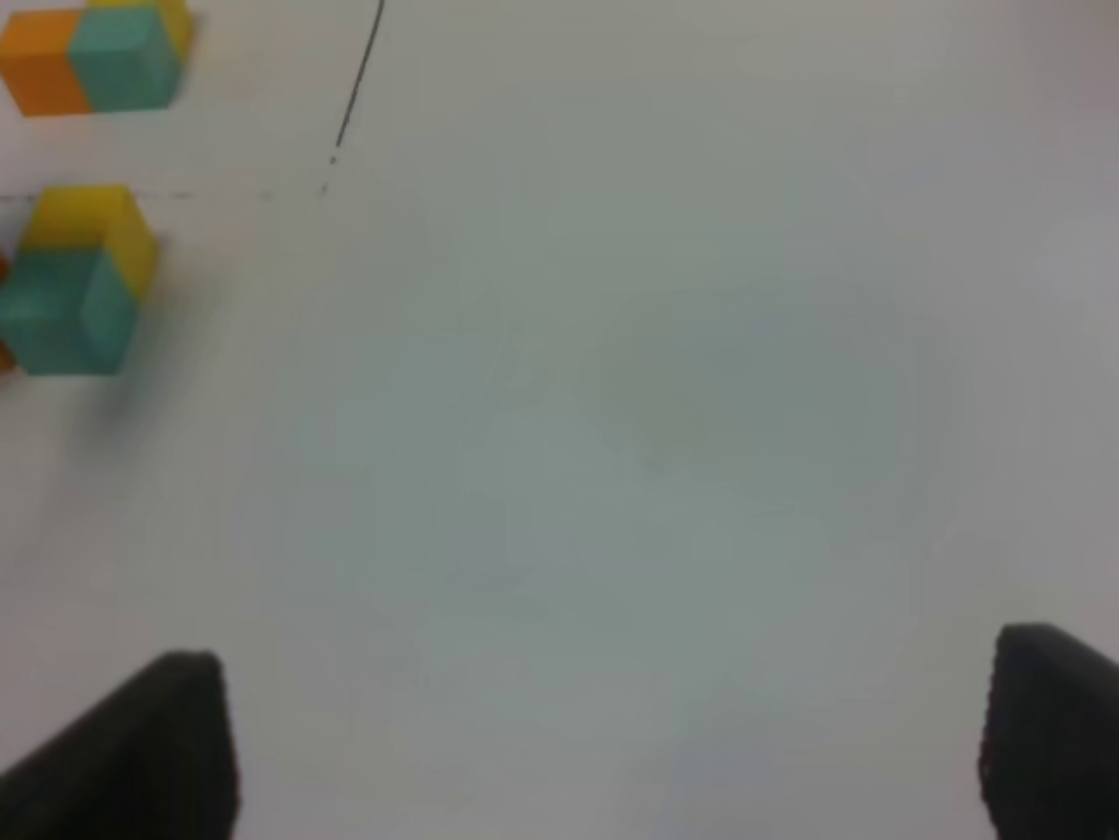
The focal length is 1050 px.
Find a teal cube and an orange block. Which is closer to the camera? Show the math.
Teal cube: pixel (67, 307), depth: about 41.1 cm
Orange block: pixel (44, 86), depth: about 52.7 cm
Comparison: 41.1 < 52.7
Closer to the camera: teal cube
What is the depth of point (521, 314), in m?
0.440
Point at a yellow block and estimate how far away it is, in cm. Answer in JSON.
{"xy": [76, 217], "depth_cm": 44.1}
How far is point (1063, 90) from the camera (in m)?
0.510
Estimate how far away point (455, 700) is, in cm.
33.8
